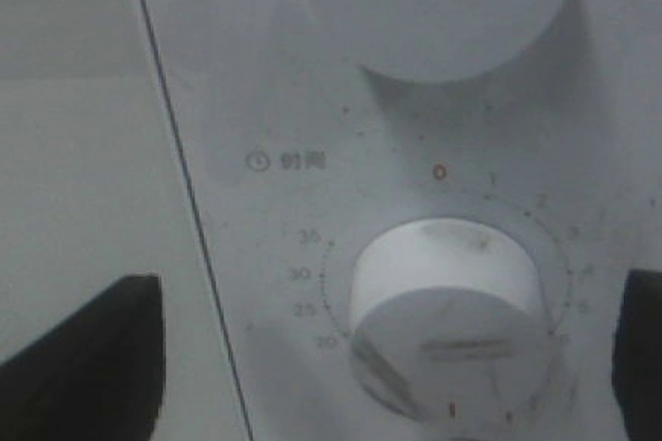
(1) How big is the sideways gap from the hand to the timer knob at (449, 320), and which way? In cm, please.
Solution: Roughly 1.0 centimetres to the right.
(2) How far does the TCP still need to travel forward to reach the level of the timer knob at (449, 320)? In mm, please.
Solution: Estimated 9 millimetres.
